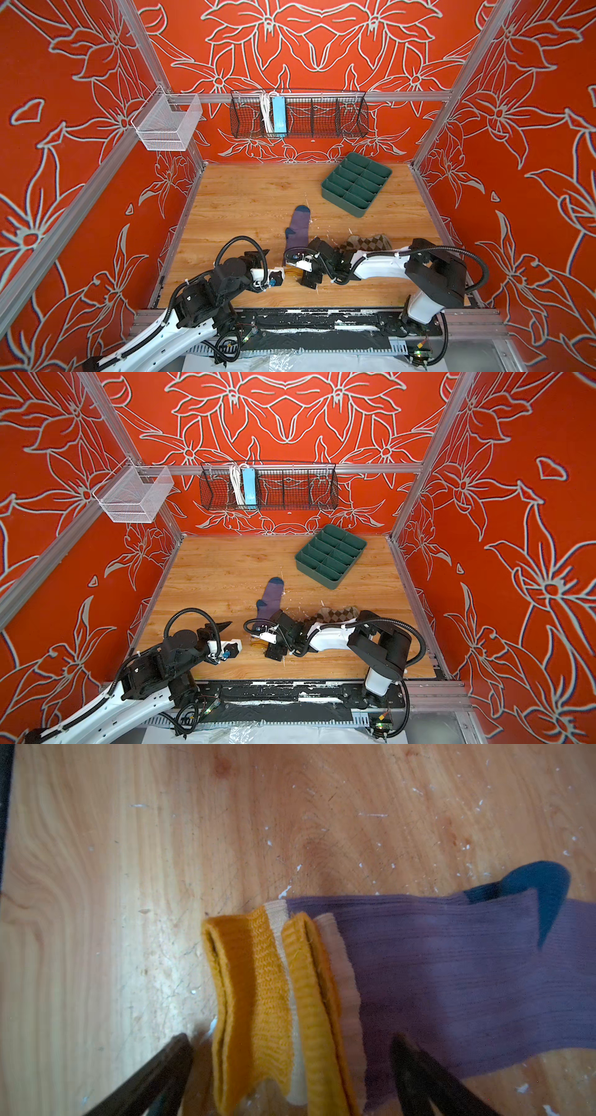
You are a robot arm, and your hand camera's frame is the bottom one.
**Question:** Tell me the sideways offset of the purple sock @ <452, 975> relative to the end effector. (in centimeters) No need to be exact. Spell it out.
**Answer:** Right nine centimetres.

**Question:** How far is the purple sock @ <452, 975> beyond where the jaws currently end, along the gripper axis? (in centimeters) No need to be exact. Spell it out.
**Answer:** Three centimetres.

